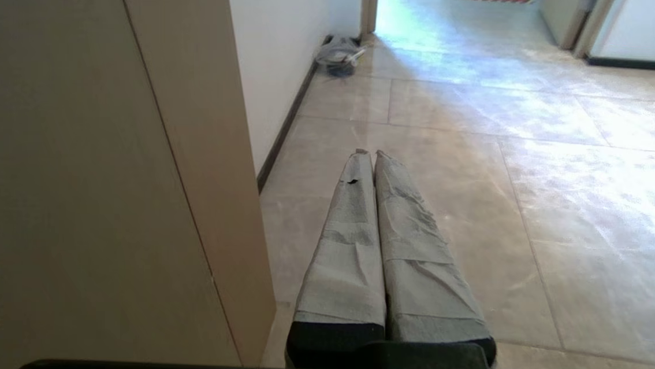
Along the camera's viewing axis, the spot at (x=491, y=58) is 2.0 m out.
From where the picture was taken, the spot at (x=435, y=148) is about 1.3 m away.
The spot at (x=346, y=143) lies at roughly 1.3 m from the camera.
The camera sees the spot at (x=591, y=128) at a depth of 1.4 m.
Between the spot at (x=479, y=275) and the spot at (x=641, y=109), the more distant from the lens is the spot at (x=641, y=109).
From the viewpoint of this photo, the spot at (x=154, y=43) is 0.2 m away.
Taking depth into account, the spot at (x=346, y=143) and the spot at (x=154, y=43) are 1.1 m apart.
A straight line from the spot at (x=479, y=275) to the spot at (x=591, y=128) would be 1.0 m long.
